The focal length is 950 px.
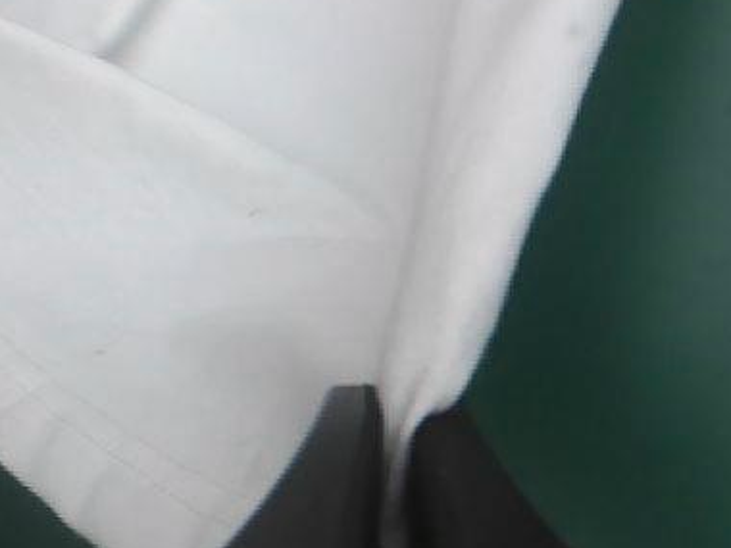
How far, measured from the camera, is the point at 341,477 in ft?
0.315

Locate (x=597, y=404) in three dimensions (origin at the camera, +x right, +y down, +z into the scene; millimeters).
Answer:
(70, 40, 292)

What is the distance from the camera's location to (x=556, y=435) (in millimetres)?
295

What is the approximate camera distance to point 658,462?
0.286m

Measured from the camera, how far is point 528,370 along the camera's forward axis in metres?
0.299

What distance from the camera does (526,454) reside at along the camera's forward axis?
0.975 ft

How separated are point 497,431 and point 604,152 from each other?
0.094 meters

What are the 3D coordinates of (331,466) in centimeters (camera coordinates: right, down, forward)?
(-0.3, 1.9, 9.8)

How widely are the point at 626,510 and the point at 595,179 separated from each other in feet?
0.328

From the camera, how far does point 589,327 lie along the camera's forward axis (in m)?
0.294

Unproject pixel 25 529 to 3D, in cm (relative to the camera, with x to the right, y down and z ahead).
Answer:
(-11.6, 8.7, 33.7)

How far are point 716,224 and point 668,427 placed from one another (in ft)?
0.206

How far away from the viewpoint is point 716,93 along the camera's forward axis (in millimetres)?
286

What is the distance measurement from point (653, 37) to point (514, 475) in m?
0.143

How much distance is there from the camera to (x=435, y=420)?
109mm

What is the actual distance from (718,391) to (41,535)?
227mm

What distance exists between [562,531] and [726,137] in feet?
0.422

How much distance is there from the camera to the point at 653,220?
29.1cm
